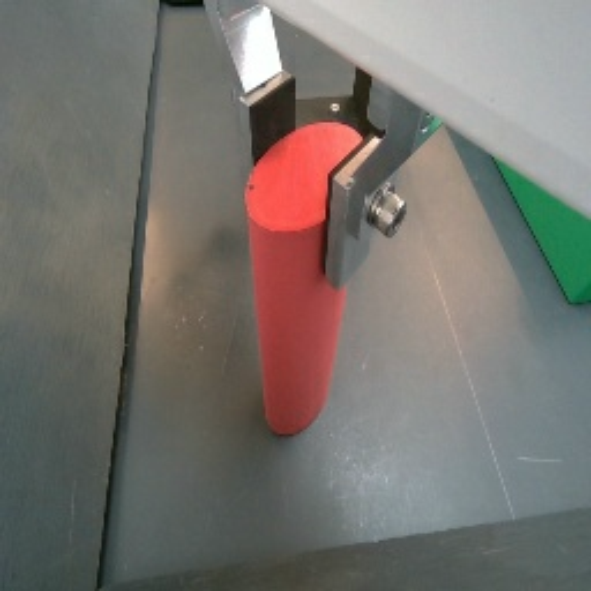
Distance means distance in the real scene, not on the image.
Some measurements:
I'm wondering how far pixel [414, 167] is from pixel [121, 268]. Use a full sentence.
The distance separating pixel [121, 268] and pixel [414, 167] is roughly 27.9 cm.
Which sits further from the lens, pixel [414, 167] or pixel [377, 425]? Use a full sentence.
Comparing how far pixel [377, 425] and pixel [414, 167] are from the camera, the farther is pixel [414, 167].
How far away does pixel [515, 245] sit from the point where this was shot? Use a full sentence.
Measured from the camera, pixel [515, 245] is 32.1 cm away.
In terms of distance from the camera, does pixel [111, 232] exceed pixel [465, 522]? Return a boolean.
true
I want to know how far pixel [121, 268] is from the camera. Use a full sentence.
The distance from the camera to pixel [121, 268] comes out to 27.5 cm.
From where this photo was taken, how far away is pixel [15, 412]? Use a full sentence.
Seen from the camera, pixel [15, 412] lies at a depth of 19.3 cm.
